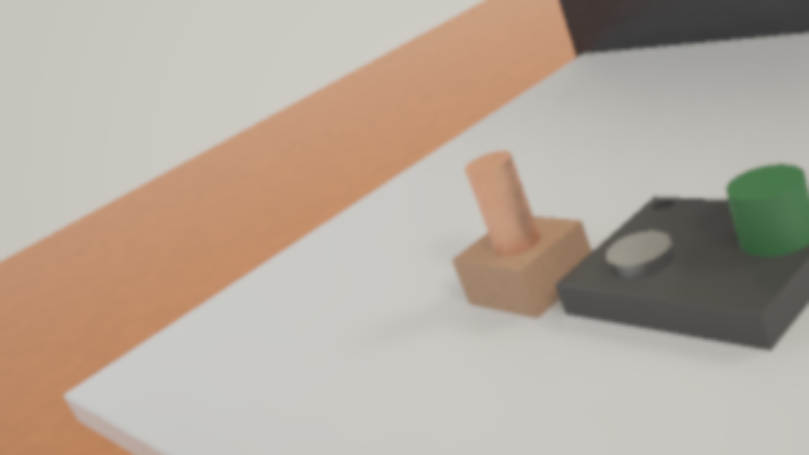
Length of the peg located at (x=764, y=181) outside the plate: 1.6 inches
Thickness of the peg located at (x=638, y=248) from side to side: 1.7 inches
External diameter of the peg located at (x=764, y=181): 1.9 inches
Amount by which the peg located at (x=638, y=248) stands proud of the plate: 0.4 inches
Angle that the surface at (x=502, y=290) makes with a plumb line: 0 degrees
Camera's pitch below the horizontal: 21 degrees
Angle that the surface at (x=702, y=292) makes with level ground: 1 degree
